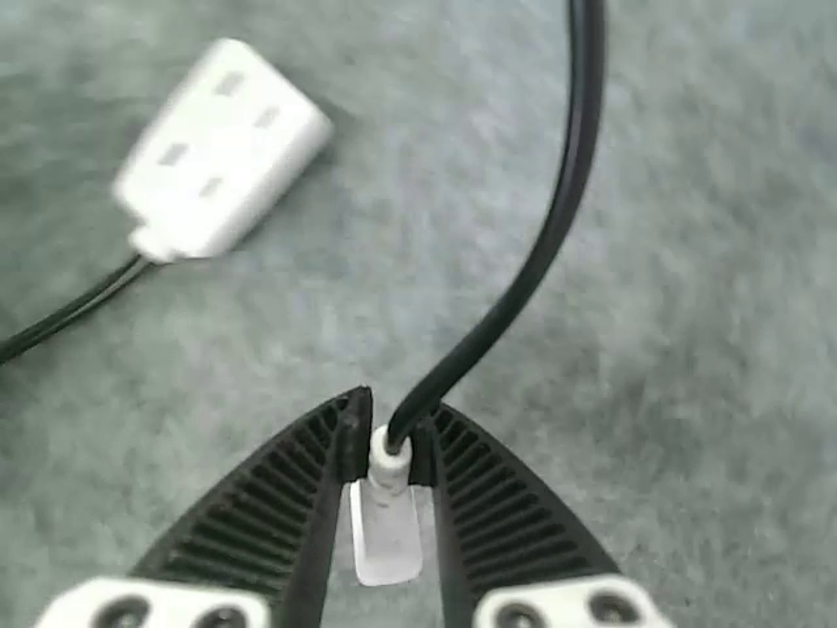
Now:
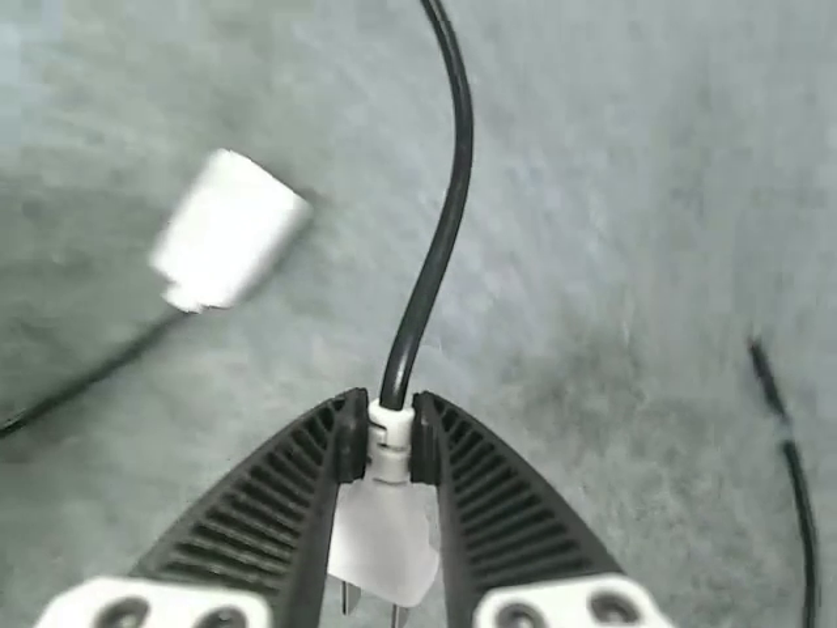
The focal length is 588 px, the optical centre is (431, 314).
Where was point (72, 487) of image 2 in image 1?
[0, 475]
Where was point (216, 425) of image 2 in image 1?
[188, 412]
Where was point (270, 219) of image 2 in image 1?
[274, 142]
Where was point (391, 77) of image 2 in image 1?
out of view
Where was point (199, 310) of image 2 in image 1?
[174, 261]
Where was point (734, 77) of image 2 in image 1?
out of view
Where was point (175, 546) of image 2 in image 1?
on the gripper
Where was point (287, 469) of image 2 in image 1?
on the gripper
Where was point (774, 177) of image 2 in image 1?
out of view
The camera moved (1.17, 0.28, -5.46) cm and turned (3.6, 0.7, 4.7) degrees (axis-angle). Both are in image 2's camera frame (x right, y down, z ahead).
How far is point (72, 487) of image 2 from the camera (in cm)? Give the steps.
Match in image 1: (0, 475)
Lens distortion: small
With the camera's turn undone = (0, 475) rotated by (-3.6, -0.7, -4.7) degrees = (-4, 554)
Disparity in x = -4 − 72 = -76 px
Pixels from centre = -4 − 431 = -435 px
Depth = (focal length × move right − pixels from centre × move ahead) / disparity = (588 × 1.17 − (-435) × (-5.46)) / (-76) = (687.96 − 2375.1) / (-76) = -1687.14 / (-76) = 22.2 cm
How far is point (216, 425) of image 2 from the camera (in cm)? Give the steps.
Match in image 1: (188, 412)
Lens distortion: small
With the camera's turn undone = (188, 412) rotated by (-3.6, -0.7, -4.7) degrees = (187, 471)
Disparity in y = 471 − 425 = 46 px
Pixels from centre = 471 − 314 = 157 px
Depth = (focal length × move down − pixels from centre × move ahead) / disparity = (588 × 0.28 − 157 × (-5.46)) / 46 = (164.64 − (-857.22)) / 46 = 1021.86 / 46 = 22.2 cm
